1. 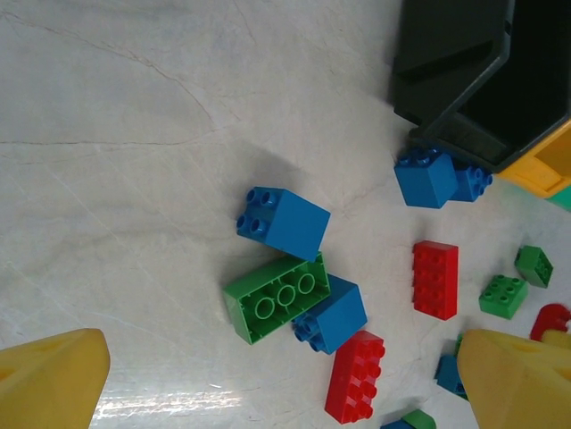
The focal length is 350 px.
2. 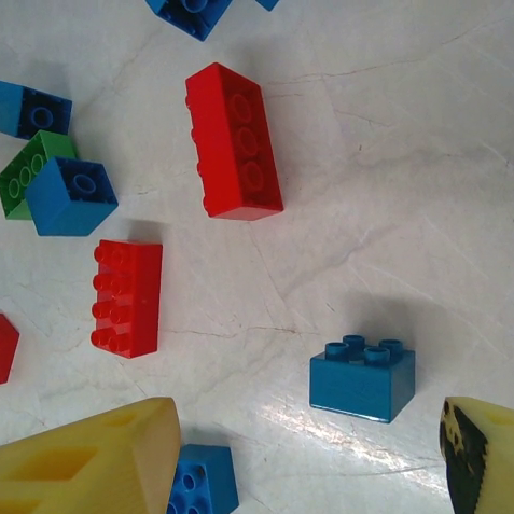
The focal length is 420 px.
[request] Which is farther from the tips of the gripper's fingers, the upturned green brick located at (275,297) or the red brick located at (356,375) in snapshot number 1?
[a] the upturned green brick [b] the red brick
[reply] [b]
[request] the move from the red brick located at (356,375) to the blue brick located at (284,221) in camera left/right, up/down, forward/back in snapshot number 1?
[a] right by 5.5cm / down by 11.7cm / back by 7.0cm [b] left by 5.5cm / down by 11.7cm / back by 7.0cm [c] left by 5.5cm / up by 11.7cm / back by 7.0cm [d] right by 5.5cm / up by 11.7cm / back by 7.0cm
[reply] [c]
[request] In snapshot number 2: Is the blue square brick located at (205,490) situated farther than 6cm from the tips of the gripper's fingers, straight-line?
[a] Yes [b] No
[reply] [a]
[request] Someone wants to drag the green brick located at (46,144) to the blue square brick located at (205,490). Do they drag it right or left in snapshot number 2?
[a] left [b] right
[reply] [b]
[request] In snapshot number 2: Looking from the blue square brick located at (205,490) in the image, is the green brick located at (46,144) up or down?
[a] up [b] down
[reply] [a]
